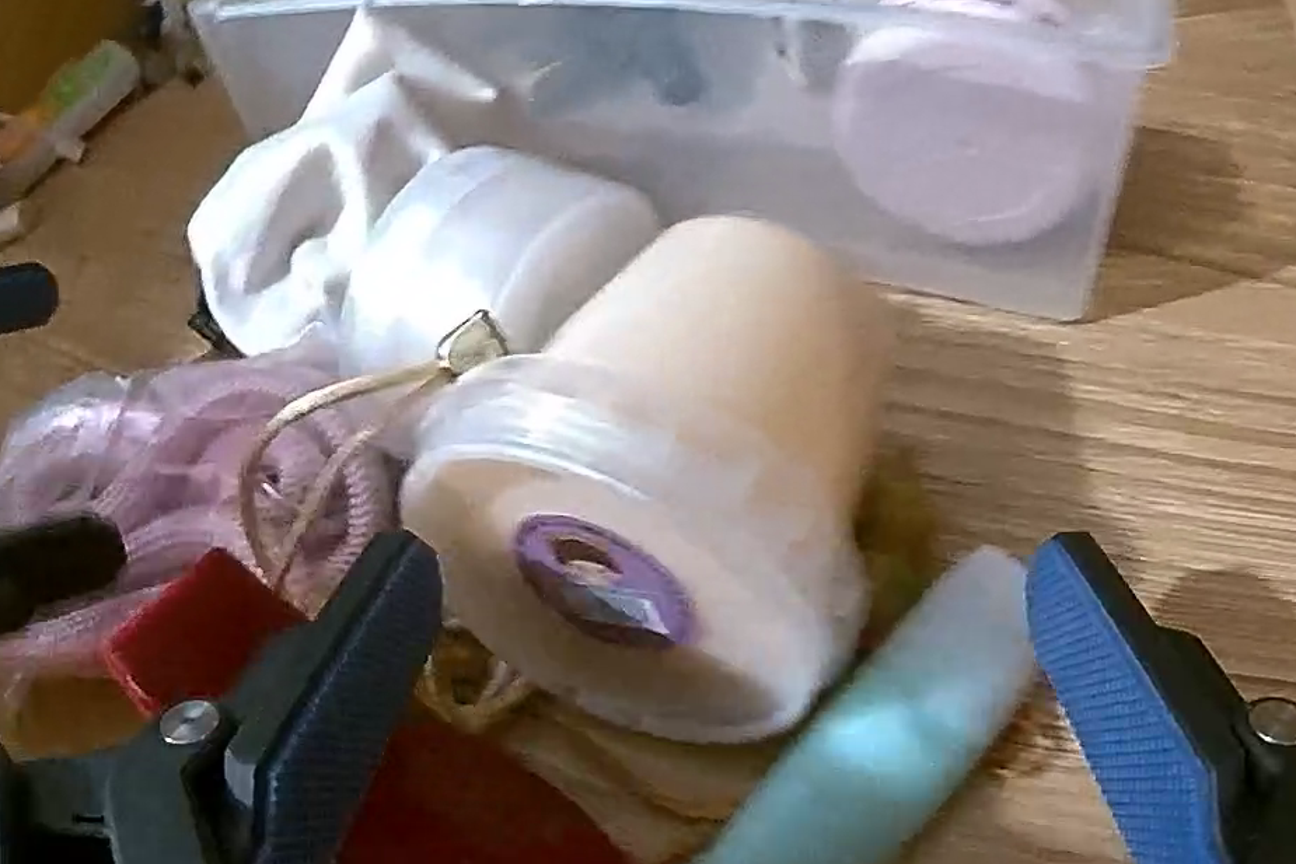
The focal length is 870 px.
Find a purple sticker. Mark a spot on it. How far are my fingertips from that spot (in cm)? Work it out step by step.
Where the fingertips would meet: pixel (737, 559), depth ≈ 12.9 cm
Purple sticker: pixel (598, 580), depth ≈ 11.2 cm
Forward = object depth - fingertip depth = 11.2 - 12.9 = -1.7 cm
Right of the fingertips ≈ -1.9 cm
Down from the fingertips ≈ -0.2 cm
Total distance = sqrt(forward^2 + right^2 + down^2) = sqrt((-1.7)^2 + (-1.9)^2 + (-0.2)^2) = 2.6 cm
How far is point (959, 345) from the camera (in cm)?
18.6
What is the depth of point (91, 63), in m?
0.34
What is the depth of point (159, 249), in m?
0.26
